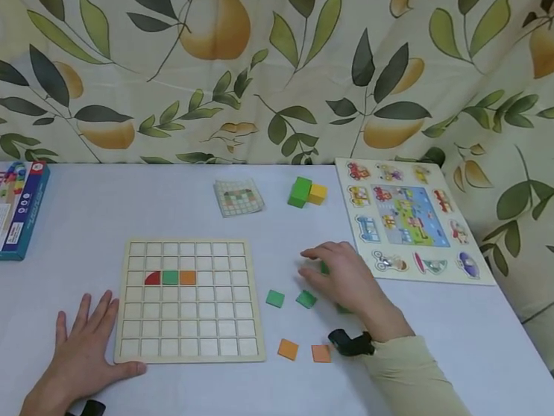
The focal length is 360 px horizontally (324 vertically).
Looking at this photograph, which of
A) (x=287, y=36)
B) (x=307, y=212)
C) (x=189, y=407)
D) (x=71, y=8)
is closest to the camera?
(x=71, y=8)

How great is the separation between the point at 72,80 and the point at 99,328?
1.391ft

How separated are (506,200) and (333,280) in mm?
384

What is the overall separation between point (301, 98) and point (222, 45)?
0.184 metres

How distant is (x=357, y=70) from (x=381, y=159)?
0.309 m

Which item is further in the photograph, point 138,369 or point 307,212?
point 307,212

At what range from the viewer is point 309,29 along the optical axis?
0.522 m

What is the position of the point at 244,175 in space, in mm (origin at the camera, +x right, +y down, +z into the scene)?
(-68, -76, 749)

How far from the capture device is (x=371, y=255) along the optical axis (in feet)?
2.311

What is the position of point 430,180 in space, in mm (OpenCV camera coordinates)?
(309, -67, 849)

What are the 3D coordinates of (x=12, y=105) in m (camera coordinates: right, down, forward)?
(-0.443, -0.194, 0.513)

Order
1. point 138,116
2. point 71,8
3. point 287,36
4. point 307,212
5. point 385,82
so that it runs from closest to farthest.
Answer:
point 71,8, point 287,36, point 138,116, point 385,82, point 307,212

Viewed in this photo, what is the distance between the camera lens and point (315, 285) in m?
0.594

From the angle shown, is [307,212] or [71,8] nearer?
[71,8]

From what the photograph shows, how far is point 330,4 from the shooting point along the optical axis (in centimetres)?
49.9

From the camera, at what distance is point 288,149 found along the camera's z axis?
0.762 m

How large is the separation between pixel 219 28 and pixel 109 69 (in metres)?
0.177

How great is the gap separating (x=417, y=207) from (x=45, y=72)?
0.733 meters

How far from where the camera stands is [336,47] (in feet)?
1.827

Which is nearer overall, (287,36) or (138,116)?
(287,36)

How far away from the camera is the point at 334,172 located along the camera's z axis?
817 millimetres

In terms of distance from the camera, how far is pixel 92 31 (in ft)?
1.406

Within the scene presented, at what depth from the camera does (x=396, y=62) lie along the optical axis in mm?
626
